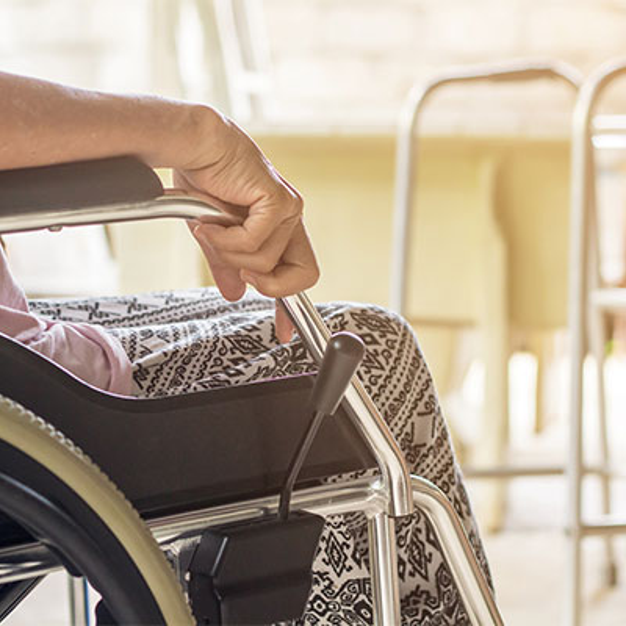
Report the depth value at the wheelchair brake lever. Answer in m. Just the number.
1.36
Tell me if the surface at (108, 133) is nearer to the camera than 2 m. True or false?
True
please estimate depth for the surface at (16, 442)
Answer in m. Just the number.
1.24
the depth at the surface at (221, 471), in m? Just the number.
1.41
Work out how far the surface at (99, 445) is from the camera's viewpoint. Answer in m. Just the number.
1.36
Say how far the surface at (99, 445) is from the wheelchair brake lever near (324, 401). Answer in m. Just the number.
0.17
